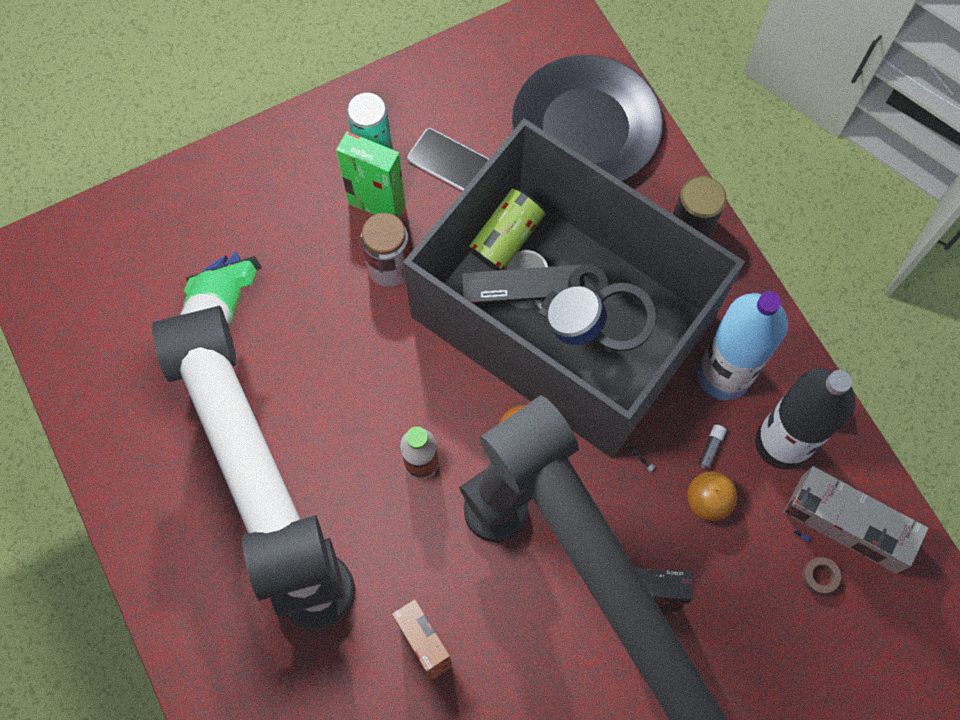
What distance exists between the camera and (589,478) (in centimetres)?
184.0

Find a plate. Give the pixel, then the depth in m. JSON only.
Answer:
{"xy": [594, 111], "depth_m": 2.052}

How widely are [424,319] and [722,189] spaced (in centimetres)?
52.0

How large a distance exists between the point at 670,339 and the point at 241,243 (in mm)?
729

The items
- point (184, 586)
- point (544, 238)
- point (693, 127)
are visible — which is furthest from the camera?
point (693, 127)

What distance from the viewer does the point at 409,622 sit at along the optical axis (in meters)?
1.59

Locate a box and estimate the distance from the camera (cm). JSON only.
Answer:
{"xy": [856, 520], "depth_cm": 174.9}

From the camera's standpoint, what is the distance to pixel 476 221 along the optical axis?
188.7 cm

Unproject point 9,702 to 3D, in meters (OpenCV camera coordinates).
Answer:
(-1.038, 0.756, 2.599)

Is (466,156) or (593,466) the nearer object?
(593,466)

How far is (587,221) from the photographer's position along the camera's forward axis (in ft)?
6.33

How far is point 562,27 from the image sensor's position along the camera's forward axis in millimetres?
2113

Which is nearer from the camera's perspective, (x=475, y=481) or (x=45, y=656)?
(x=475, y=481)

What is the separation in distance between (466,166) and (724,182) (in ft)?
3.98

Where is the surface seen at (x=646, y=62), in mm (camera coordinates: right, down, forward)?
(445, -794, 3144)

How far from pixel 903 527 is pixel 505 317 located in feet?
2.27

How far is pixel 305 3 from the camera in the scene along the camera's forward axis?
3.20 meters

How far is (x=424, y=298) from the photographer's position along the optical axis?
1798mm

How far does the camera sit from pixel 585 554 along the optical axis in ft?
4.22
